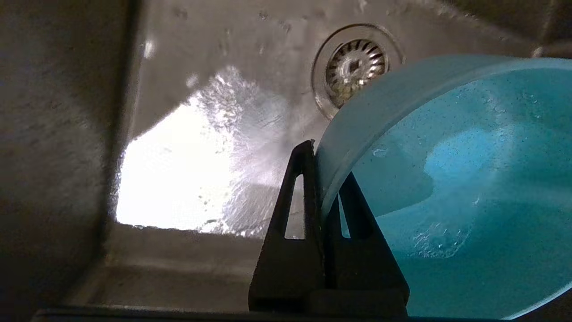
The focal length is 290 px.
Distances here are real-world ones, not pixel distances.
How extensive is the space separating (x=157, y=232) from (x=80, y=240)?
8.2cm

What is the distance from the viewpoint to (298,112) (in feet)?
1.107

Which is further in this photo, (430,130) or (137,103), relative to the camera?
(137,103)

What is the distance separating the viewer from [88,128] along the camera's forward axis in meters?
0.233

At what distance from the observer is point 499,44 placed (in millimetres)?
364

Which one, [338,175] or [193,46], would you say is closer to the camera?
[338,175]

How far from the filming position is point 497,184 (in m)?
0.151

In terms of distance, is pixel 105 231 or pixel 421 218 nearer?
pixel 421 218

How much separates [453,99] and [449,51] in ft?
0.911

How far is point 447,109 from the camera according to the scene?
13.9cm

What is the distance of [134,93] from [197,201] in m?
0.133

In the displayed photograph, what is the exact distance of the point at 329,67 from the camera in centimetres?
33.1

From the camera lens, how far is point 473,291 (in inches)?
5.54

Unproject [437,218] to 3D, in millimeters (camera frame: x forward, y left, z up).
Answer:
(163, -84, -31)

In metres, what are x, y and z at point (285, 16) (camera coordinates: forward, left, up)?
(0.306, 0.002, 0.156)

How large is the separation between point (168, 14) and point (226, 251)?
0.269 metres

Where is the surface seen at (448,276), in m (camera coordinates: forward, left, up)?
(0.150, -0.084, -0.058)

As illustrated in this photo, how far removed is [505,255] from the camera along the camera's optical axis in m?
0.142

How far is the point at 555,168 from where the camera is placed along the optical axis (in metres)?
0.132

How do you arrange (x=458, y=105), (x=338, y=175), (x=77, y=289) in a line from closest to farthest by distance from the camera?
(x=338, y=175)
(x=458, y=105)
(x=77, y=289)

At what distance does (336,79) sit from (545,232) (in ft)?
0.819

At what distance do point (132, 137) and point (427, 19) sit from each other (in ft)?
1.176

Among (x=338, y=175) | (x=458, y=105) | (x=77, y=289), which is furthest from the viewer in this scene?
(x=77, y=289)
